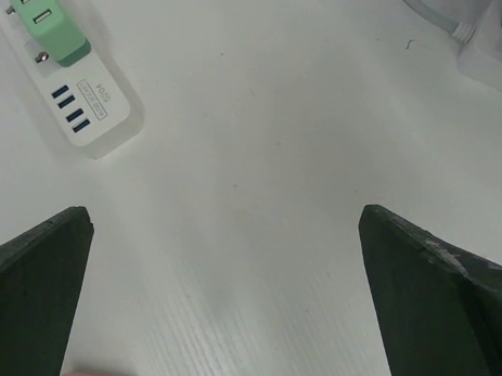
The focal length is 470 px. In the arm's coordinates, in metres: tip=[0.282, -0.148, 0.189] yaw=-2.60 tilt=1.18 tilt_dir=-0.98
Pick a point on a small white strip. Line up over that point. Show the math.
Small white strip: pixel (105, 117)
Going straight down, the gripper lands at: (255, 259)
Gap right in the picture ≈ -0.099 m
Gap up in the picture ≈ 0.093 m
Picture right, in the arm's axes = (cos(yaw), sin(yaw)) = (cos(-2.60), sin(-2.60)) = (-0.857, -0.516)
Picture up, in the arm's axes = (-sin(yaw), cos(yaw)) = (0.516, -0.857)
Move = gap right × picture right + gap up × picture up = -0.099 × (-0.857, -0.516) + 0.093 × (0.516, -0.857) = (0.133, -0.029) m
Target = tip + move = (0.282, -0.148) + (0.133, -0.029) = (0.415, -0.177) m
Distance to move = √(0.133² + (-0.029)²) = 0.136 m
Lined up to begin with (within 0.02 m)? 0.136 ≥ 0.02, so no
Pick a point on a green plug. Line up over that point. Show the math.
Green plug: pixel (48, 20)
Going straight down, the gripper lands at: (255, 259)
Gap right in the picture ≈ -0.123 m
Gap up in the picture ≈ 0.143 m
Picture right, in the arm's axes = (cos(yaw), sin(yaw)) = (cos(-2.60), sin(-2.60)) = (-0.857, -0.516)
Picture up, in the arm's axes = (-sin(yaw), cos(yaw)) = (0.516, -0.857)
Move = gap right × picture right + gap up × picture up = -0.123 × (-0.857, -0.516) + 0.143 × (0.516, -0.857) = (0.179, -0.059) m
Target = tip + move = (0.282, -0.148) + (0.179, -0.059) = (0.461, -0.207) m
Distance to move = √(0.179² + (-0.059)²) = 0.188 m
Lined up to begin with (within 0.02 m)? 0.188 ≥ 0.02, so no
